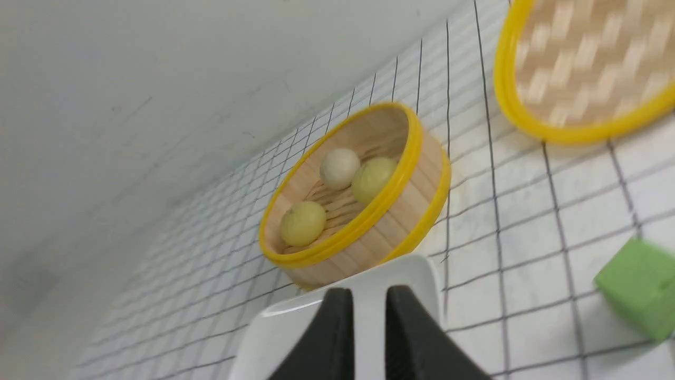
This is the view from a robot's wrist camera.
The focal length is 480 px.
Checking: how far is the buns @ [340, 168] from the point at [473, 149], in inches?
About 5.3 in
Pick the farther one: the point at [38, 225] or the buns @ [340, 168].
The point at [38, 225]
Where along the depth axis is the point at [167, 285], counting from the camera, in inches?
About 30.5 in
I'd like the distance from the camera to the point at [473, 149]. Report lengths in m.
About 0.458 m
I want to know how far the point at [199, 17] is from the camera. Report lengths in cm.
About 71.5 cm
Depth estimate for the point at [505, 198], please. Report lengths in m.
About 0.393 m
